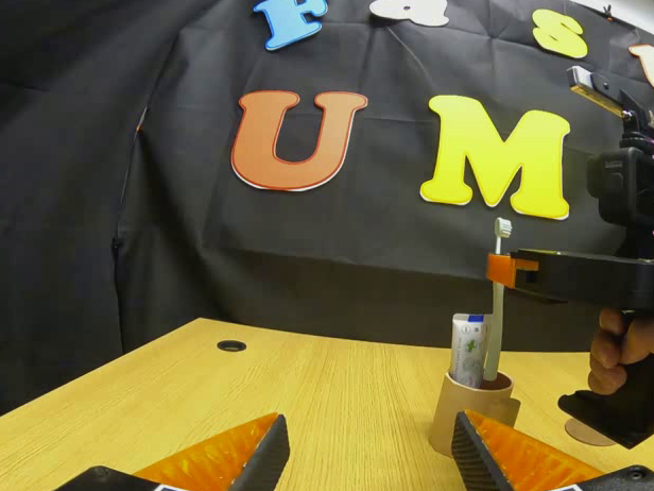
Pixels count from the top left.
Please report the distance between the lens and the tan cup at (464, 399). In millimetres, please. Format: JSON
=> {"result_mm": 283}
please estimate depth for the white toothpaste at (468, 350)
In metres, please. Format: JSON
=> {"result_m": 0.31}
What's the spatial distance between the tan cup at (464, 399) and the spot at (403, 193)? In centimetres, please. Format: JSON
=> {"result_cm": 55}
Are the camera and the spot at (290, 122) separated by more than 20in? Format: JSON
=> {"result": true}
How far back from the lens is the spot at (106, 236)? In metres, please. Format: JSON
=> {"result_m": 0.75}
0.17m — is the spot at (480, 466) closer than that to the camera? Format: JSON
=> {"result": true}
